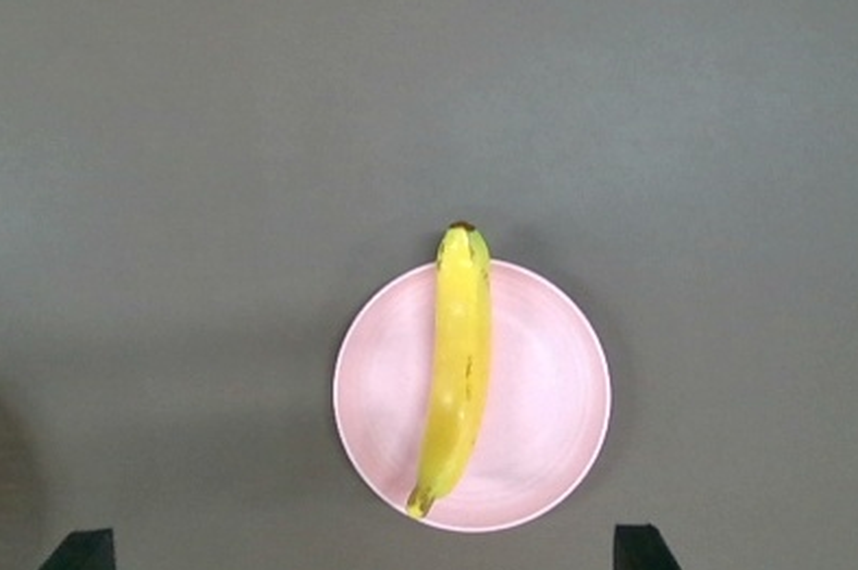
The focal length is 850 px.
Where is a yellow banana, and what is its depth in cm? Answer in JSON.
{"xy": [462, 362], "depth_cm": 56.1}
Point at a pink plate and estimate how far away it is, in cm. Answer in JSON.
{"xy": [549, 386], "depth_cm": 61.4}
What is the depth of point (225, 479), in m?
0.641
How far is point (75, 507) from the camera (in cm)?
65.0
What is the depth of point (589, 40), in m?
0.611
